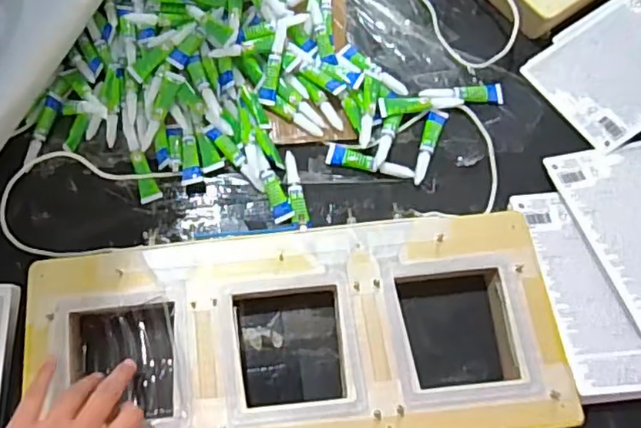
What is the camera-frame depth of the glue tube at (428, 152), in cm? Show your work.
Edges: (441, 111), (414, 185)
Real size across the view ≈ 7.5 cm
Apparent size = √((441 − 414)² + (185 − 111)²) = 79 px
Focal length ≈ 580 px
Distance = focal length × real size / apparent size = 580 × 7.5 / 79 = 55.1 cm
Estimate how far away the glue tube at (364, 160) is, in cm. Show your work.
Edges: (325, 155), (414, 172)
Real size across the view ≈ 8.6 cm
Apparent size = √((414 − 325)² + (172 − 155)²) = 91 px
Distance = focal length × real size / apparent size = 580 × 8.6 / 91 = 54.8 cm
